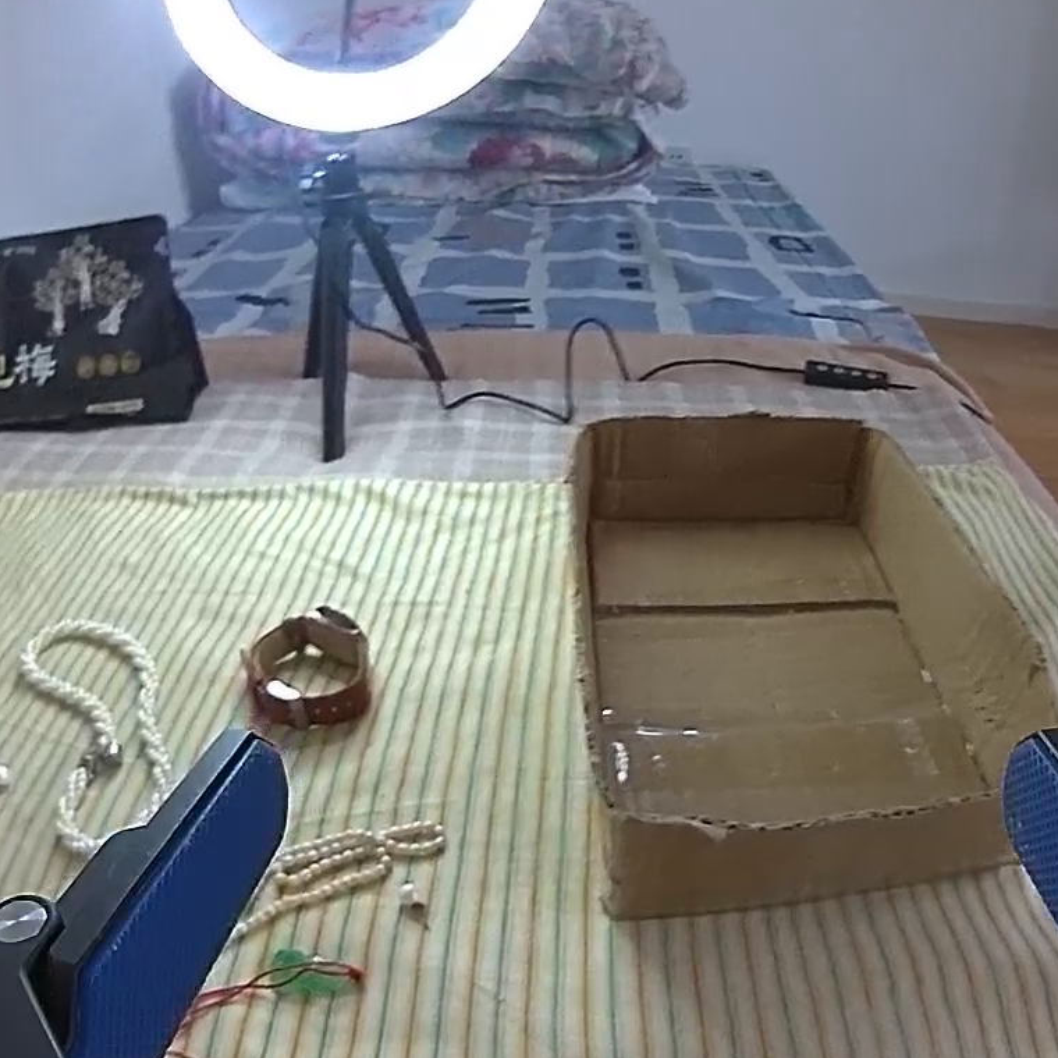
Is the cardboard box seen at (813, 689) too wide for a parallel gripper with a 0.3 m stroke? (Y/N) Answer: N
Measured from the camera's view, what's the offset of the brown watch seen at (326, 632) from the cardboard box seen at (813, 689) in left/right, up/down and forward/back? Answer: Left by 0.22 m; up by 0.02 m; back by 0.00 m
